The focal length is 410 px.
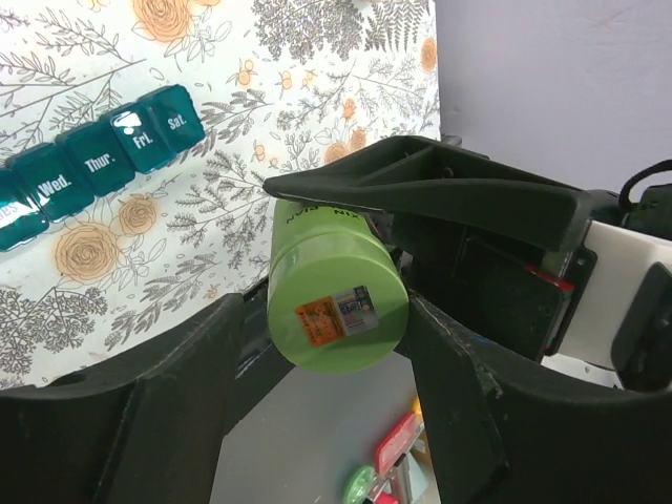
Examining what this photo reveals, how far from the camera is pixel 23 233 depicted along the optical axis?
0.223 metres

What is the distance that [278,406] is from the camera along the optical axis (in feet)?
1.552

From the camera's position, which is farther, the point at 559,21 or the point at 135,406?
the point at 559,21

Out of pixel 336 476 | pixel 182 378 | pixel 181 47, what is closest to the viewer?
pixel 182 378

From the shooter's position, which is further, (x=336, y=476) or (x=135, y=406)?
(x=336, y=476)

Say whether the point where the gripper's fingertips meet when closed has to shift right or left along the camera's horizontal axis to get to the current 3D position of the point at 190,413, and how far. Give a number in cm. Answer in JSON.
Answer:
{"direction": "left", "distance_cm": 3.2}

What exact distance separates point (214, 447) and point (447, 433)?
0.066 metres

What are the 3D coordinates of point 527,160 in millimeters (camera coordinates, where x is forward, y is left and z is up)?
(596, -291, 139)

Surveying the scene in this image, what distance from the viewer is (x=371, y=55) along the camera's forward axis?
1.450 feet

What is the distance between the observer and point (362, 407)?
63.5cm

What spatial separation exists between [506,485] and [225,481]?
438mm

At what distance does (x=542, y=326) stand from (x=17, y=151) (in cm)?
28.4

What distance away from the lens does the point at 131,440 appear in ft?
0.228

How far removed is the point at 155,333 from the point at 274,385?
0.171 metres

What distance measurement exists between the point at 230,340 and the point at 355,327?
42 mm

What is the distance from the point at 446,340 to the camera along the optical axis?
0.325ft

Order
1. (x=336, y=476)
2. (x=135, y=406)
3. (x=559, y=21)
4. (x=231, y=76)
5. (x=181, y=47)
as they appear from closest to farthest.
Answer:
1. (x=135, y=406)
2. (x=181, y=47)
3. (x=231, y=76)
4. (x=559, y=21)
5. (x=336, y=476)

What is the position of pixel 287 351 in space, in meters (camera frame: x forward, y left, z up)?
(0.145, 0.014, -0.033)

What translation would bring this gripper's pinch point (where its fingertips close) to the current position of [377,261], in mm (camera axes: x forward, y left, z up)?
(-16, -17, 16)

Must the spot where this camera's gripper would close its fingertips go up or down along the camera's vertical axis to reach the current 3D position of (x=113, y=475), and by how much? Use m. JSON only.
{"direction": "down", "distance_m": 0.018}

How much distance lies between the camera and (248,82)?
1.096 ft

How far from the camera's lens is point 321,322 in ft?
0.461

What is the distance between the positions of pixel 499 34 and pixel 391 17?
0.542ft

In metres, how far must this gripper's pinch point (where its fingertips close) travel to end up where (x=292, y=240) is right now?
0.026

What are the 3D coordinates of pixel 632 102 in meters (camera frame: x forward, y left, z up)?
(0.476, -0.357, 0.180)

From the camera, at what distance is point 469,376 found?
0.271ft

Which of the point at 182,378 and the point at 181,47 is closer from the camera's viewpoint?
the point at 182,378
